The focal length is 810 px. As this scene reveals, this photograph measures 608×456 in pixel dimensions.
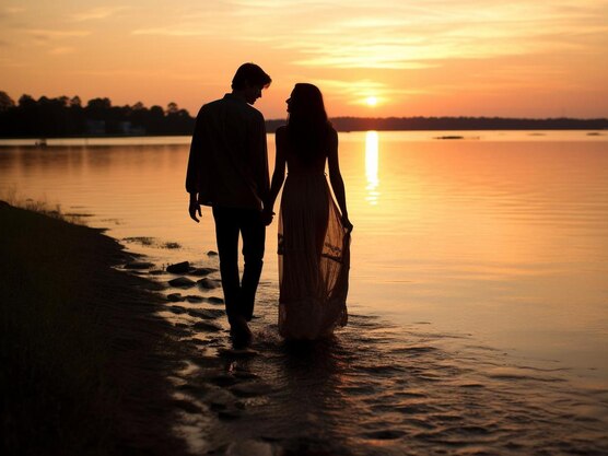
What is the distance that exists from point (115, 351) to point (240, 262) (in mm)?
7084

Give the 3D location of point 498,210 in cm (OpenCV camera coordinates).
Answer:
(644, -58, 2667)

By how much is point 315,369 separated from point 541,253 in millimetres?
11280

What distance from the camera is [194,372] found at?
7.36 m

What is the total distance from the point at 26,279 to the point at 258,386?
402cm

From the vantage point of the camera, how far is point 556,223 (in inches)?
916

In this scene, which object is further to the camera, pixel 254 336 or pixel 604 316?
pixel 604 316

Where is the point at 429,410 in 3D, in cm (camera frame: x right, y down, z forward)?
(99, 144, 634)

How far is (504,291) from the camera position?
1293cm

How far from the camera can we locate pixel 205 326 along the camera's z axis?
30.6ft

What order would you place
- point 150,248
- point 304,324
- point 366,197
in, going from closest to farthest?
1. point 304,324
2. point 150,248
3. point 366,197

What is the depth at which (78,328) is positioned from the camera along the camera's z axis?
24.6 ft

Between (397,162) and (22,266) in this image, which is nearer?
(22,266)

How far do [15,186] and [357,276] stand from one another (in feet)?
89.8

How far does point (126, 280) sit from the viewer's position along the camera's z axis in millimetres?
12221

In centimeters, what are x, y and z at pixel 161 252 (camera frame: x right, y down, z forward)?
(-297, 50, 1681)

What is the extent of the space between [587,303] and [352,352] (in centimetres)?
553

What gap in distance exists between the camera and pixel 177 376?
720 cm

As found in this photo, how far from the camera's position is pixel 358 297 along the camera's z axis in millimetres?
12083

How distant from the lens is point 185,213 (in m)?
25.6

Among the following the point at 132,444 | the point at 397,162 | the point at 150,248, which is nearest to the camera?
the point at 132,444

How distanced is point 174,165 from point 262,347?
5562 centimetres

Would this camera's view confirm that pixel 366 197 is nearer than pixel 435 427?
No
